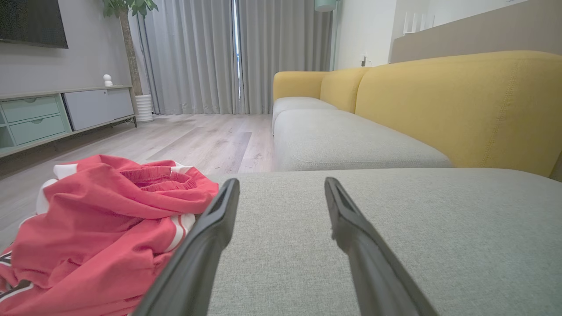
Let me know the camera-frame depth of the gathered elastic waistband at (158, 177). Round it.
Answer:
I'd estimate 28 cm.
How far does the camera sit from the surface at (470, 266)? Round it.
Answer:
Around 22 cm.
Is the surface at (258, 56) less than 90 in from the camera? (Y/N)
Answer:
N
